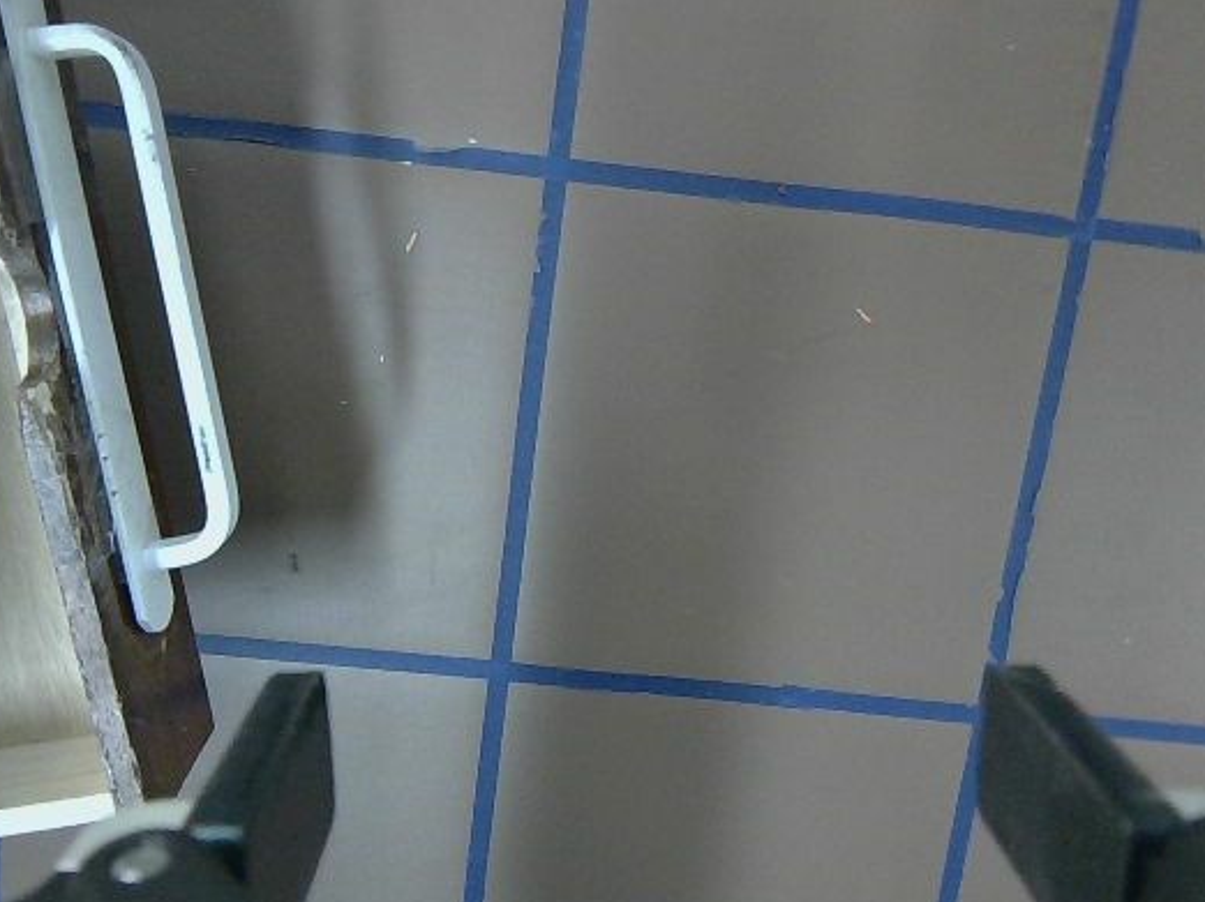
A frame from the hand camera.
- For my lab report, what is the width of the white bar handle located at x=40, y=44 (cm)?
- Approx. 3.6 cm
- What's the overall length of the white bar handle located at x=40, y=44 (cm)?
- Approx. 16.2 cm
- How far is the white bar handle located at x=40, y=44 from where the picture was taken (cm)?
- Approx. 30.9 cm
